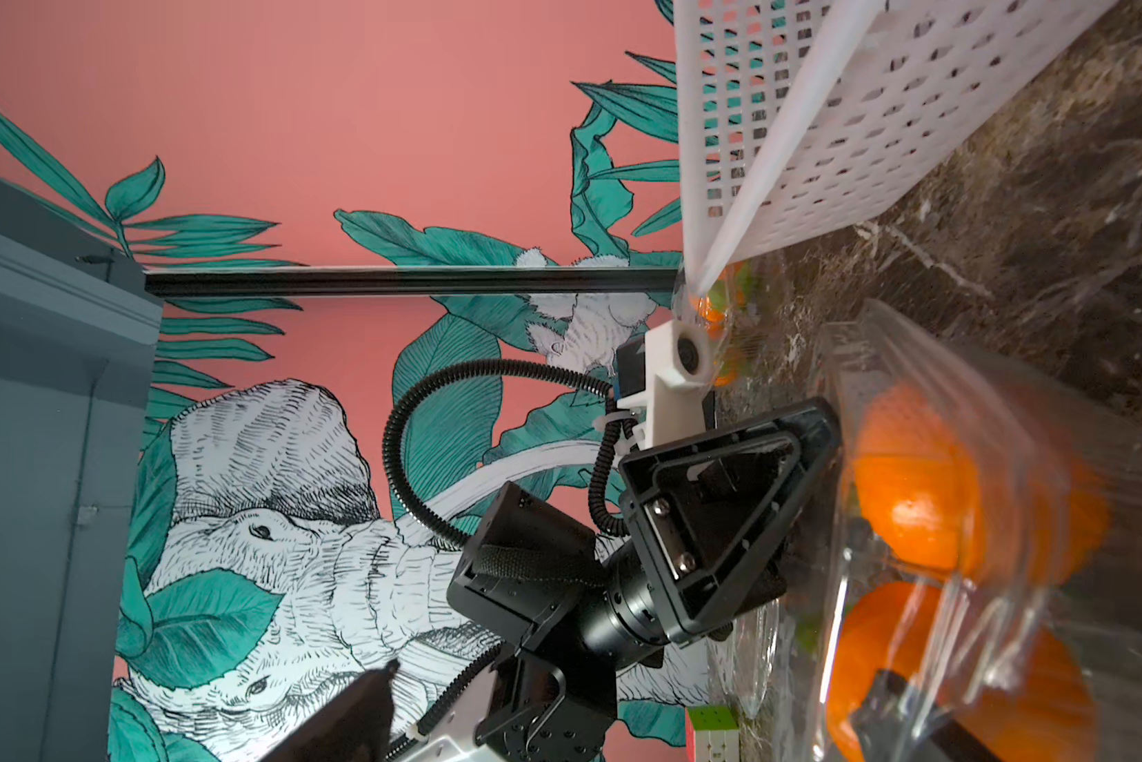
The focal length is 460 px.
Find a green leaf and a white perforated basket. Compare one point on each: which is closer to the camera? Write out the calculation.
Green leaf: pixel (213, 611), depth ≈ 74.8 cm
White perforated basket: pixel (885, 79), depth ≈ 13.4 cm
Comparison: 13.4 < 74.8
Closer to the camera: white perforated basket
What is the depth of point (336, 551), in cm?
76.8
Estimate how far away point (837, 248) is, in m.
0.310
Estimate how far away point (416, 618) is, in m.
0.760
